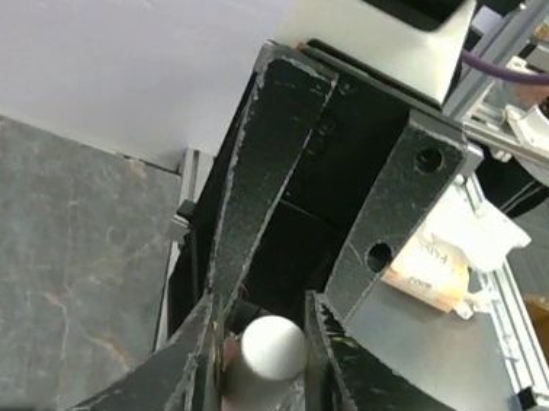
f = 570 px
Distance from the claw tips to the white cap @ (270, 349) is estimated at 4.5 centimetres.
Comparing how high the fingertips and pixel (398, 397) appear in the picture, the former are higher.
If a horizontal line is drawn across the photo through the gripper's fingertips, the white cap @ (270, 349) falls below it.
